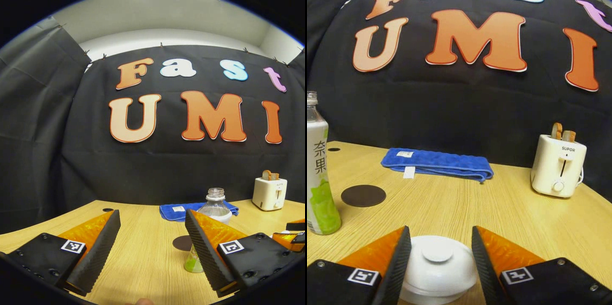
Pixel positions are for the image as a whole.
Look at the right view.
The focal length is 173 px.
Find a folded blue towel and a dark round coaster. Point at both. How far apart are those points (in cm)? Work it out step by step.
Folded blue towel: pixel (437, 164), depth ≈ 53.5 cm
Dark round coaster: pixel (363, 196), depth ≈ 32.9 cm
Difference across the image ≈ 16.8 cm
Depth difference = 53.5 - 32.9 = 20.6 cm
Distance = √(difference across the image² + depth difference²) = √(16.8² + 20.6²) = 26.6 cm
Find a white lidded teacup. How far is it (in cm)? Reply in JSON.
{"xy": [437, 279], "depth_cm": 9.4}
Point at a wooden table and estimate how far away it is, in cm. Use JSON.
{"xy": [523, 225], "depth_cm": 26.3}
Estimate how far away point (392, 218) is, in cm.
26.7
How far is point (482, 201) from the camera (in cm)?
36.1
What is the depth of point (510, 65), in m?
0.518
